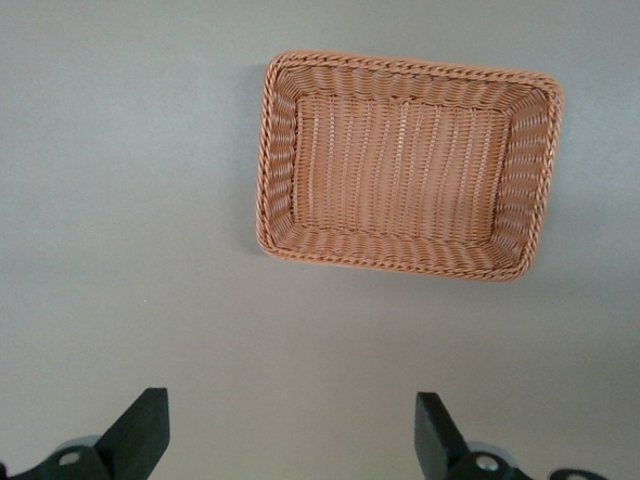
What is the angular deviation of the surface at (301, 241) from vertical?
Approx. 23°
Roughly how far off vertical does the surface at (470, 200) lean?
Approx. 88°
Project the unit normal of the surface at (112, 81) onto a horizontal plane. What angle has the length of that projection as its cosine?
Approx. 90°
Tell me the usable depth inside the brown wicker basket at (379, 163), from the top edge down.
Approx. 63 mm
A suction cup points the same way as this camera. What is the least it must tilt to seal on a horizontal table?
Approx. 10°
